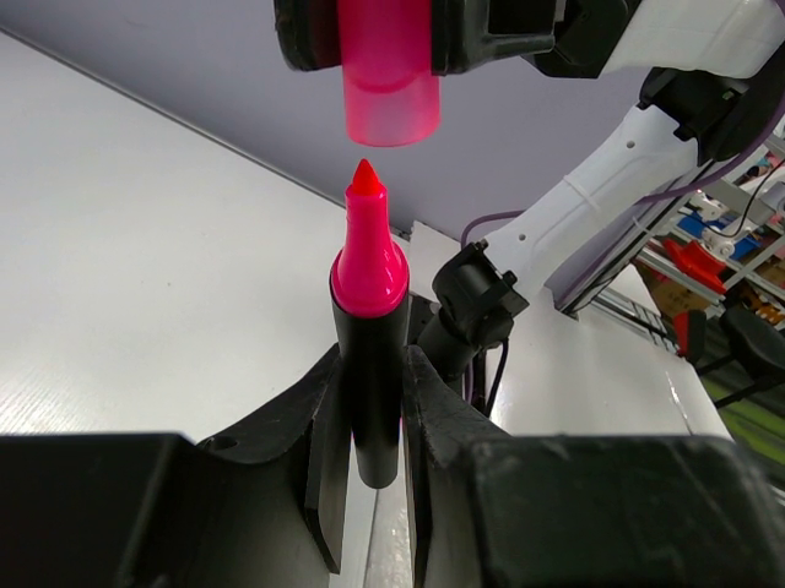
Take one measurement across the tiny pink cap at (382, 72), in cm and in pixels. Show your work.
Actual size ≈ 1.5 cm
Edges: (342, 75), (431, 69)
Apparent size = √((431 − 342)² + (75 − 69)²) = 89 px
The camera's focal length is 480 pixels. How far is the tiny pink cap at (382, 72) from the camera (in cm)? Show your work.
Distance from the camera = focal length × actual size ÷ apparent size = 480 × 1.5 ÷ 89 = 8.1 cm
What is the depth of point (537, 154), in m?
0.696
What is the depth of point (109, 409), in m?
0.345
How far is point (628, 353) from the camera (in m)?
0.813
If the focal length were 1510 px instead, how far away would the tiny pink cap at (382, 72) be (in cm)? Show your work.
Distance from the camera = focal length × actual size ÷ apparent size = 1510 × 1.5 ÷ 89 = 25.4 cm
